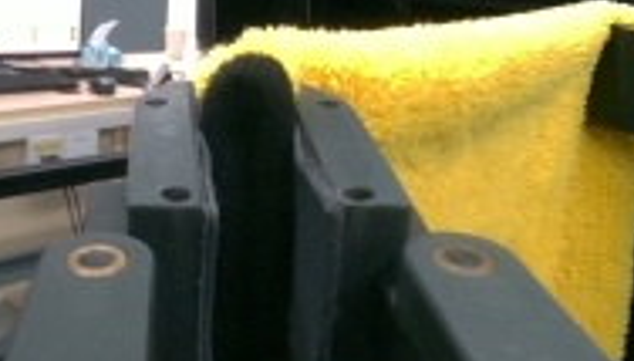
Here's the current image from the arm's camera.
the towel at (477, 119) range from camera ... 157 millimetres
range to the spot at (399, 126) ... 133 millimetres
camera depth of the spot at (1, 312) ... 2026 millimetres
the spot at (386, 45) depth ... 128 millimetres
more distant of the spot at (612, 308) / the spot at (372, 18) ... The spot at (372, 18)
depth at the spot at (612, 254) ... 206 millimetres
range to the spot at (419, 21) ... 1444 millimetres
